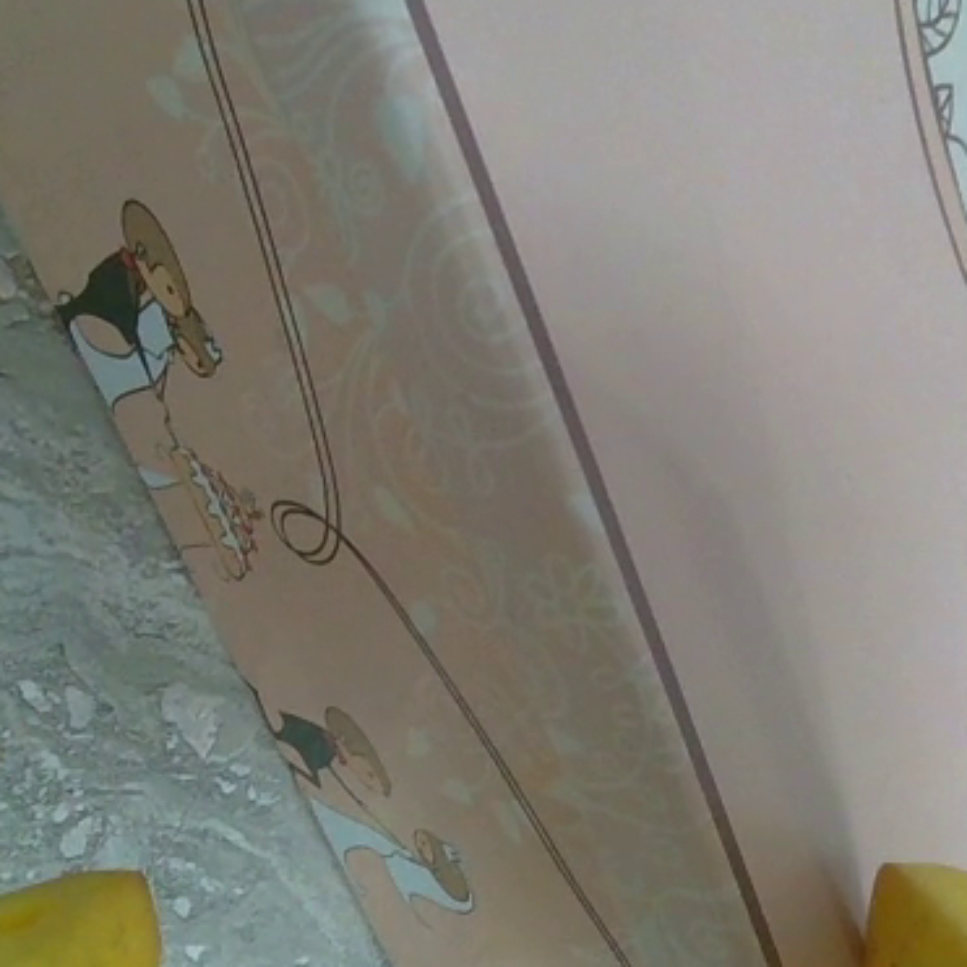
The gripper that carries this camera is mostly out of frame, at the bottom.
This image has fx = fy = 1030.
- left or right from the jaws to the tin near (x=767, y=436): right
- gripper line to the tin near (x=767, y=436), vertical (wrist cam): up by 4.2 cm
- the tin near (x=767, y=436) camera range: 8.7 cm
